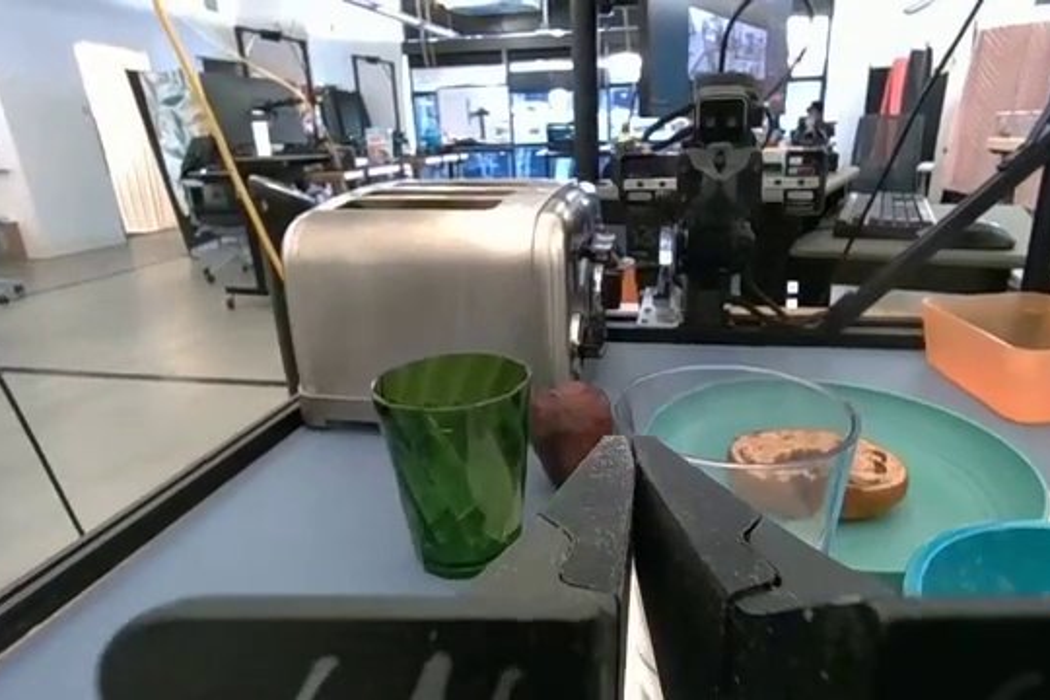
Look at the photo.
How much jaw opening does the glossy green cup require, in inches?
3.0

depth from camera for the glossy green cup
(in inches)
13.6

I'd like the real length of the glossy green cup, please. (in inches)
5.3

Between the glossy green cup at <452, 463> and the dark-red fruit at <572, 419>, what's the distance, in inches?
4.4

